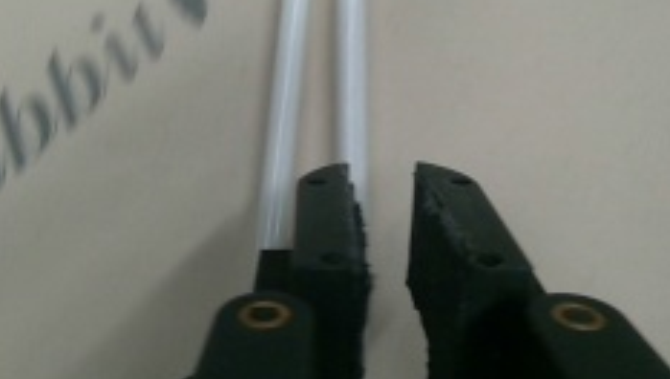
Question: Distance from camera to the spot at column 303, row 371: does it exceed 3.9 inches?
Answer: Nope

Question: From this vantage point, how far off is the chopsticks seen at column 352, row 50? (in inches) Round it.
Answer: That's 6 inches.

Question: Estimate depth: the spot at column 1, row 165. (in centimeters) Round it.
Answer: 13 centimeters from the camera.

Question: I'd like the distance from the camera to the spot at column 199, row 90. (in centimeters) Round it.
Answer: I'd say 14 centimeters.

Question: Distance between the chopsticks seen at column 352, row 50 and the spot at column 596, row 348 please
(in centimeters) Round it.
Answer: I get 10 centimeters.

